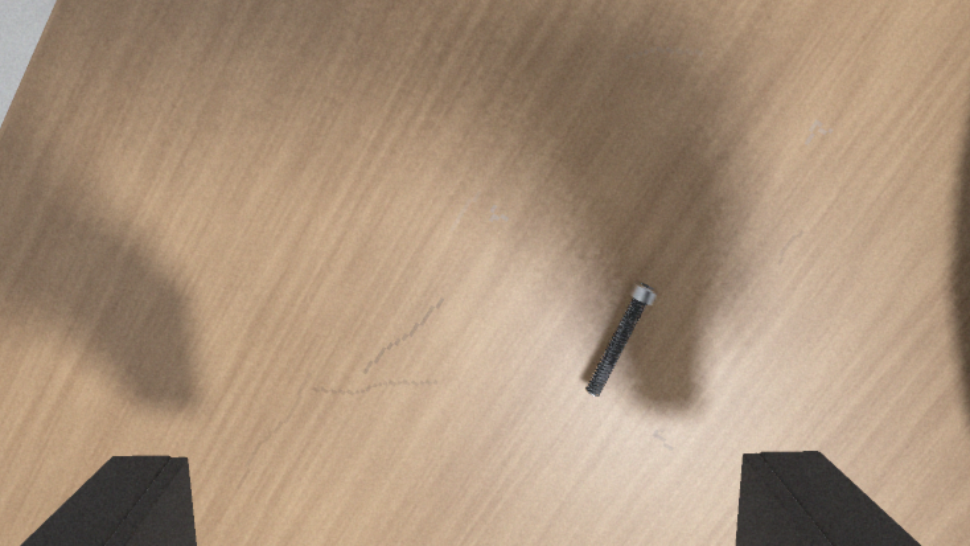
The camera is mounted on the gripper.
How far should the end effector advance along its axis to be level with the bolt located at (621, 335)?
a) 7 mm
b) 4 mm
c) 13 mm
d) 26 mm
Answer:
d
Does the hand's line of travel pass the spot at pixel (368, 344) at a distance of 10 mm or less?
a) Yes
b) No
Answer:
b
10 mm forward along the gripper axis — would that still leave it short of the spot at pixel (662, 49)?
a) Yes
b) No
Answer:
a
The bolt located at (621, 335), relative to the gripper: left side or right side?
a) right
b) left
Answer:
a
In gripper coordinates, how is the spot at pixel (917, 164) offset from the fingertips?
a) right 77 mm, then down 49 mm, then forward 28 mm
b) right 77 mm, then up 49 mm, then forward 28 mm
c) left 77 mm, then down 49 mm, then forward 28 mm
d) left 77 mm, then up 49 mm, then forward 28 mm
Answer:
b
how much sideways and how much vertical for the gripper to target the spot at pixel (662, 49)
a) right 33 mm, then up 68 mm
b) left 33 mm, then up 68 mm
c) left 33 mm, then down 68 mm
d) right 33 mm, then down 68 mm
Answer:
a
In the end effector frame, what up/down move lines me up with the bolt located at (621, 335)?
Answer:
up 19 mm
